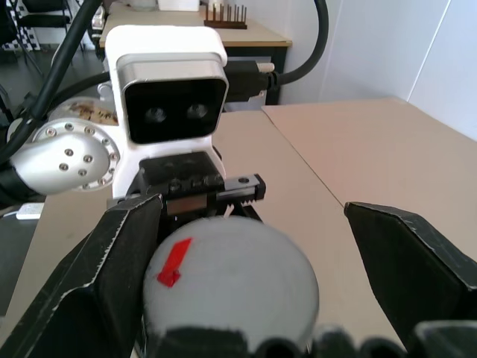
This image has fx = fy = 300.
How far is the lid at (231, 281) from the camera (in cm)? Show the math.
Real span ≈ 4.7 cm
Edge pixels: (148, 266), (318, 297)
Span in pixels = sqrt((318 - 148)^2 + (297 - 266)^2) = 173 px
Depth = focal length * real span / span in pixels = 300 * 4.7 / 173 = 8.2 cm
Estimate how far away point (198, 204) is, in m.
0.14
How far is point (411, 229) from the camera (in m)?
0.07
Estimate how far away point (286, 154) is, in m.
0.53
